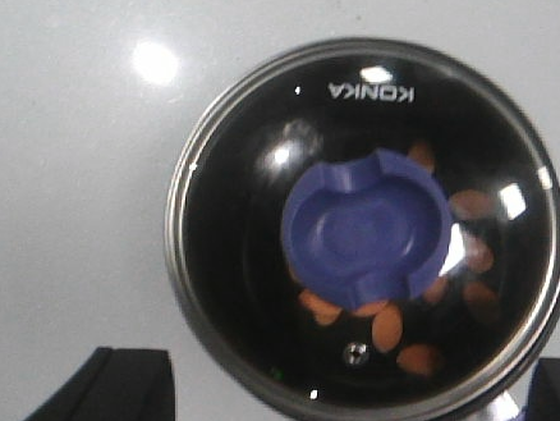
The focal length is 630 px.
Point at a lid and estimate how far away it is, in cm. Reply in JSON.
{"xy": [368, 227], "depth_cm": 22.9}
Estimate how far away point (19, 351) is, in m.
0.38
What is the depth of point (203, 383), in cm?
36.5
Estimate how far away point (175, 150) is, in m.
0.38
